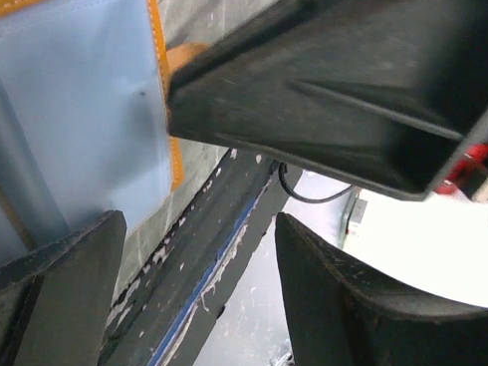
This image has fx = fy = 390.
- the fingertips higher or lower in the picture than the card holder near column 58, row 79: lower
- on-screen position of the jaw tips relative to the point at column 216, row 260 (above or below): above
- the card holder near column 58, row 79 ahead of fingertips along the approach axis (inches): 0.4
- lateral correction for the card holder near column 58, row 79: left
